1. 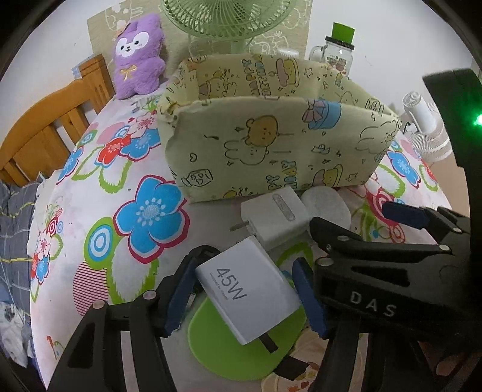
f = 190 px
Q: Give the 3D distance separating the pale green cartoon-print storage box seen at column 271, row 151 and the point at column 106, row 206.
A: roughly 18.7 cm
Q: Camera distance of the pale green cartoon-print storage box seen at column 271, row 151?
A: roughly 12.4 cm
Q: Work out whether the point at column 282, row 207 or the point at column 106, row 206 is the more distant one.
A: the point at column 106, row 206
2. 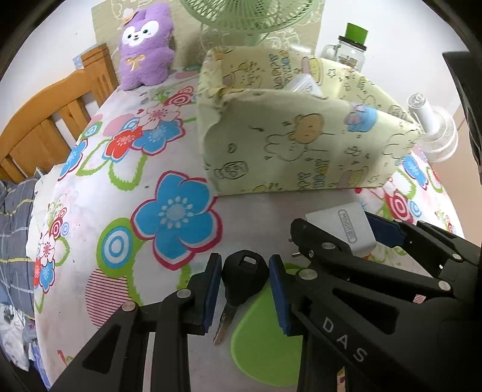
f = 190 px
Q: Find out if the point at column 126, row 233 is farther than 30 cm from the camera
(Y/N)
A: N
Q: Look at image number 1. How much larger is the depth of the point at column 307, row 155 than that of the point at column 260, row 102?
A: roughly 4.1 cm
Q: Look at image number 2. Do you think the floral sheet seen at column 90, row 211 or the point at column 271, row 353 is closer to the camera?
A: the point at column 271, row 353
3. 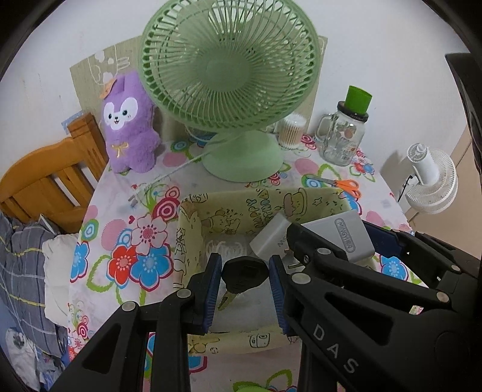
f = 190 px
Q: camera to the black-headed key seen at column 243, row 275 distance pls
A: roughly 11.7 cm
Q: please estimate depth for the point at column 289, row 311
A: roughly 6.2 cm
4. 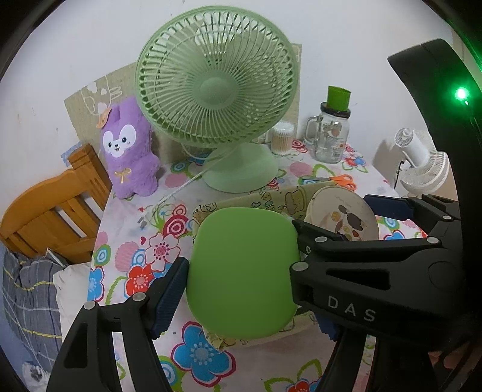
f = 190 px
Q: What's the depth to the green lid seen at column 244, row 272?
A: roughly 11.2 cm
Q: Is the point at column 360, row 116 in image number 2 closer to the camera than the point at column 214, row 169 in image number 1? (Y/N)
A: Y
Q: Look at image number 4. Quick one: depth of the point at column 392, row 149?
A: roughly 65.7 cm
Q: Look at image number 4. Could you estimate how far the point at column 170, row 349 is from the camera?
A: roughly 18.9 cm
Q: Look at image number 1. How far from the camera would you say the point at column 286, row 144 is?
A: roughly 12.1 cm
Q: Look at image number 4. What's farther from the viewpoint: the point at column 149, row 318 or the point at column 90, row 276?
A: the point at column 90, row 276
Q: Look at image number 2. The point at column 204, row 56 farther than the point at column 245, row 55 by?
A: roughly 18.8 cm
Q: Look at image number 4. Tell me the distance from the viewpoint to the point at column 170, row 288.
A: roughly 8.4 cm
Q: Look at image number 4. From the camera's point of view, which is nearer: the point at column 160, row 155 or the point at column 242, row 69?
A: the point at column 242, row 69
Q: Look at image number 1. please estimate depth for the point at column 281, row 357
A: roughly 10.0 cm
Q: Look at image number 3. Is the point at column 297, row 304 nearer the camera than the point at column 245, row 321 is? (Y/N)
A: Y
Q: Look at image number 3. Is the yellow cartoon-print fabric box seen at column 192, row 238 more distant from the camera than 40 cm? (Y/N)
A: N
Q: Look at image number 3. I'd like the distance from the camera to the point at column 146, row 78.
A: roughly 16.7 cm
